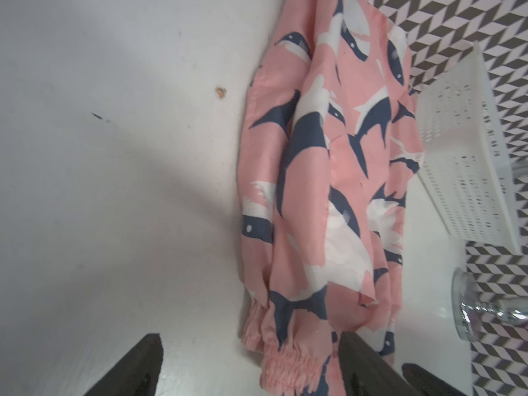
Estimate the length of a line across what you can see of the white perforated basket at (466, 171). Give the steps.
True size ≈ 34.2 cm
Edges: (441, 75), (483, 242)
Apparent size = √((483 − 441)² + (242 − 75)²) = 172 px
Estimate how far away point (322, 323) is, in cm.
14.1
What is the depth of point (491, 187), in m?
0.382
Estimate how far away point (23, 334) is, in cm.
10.0
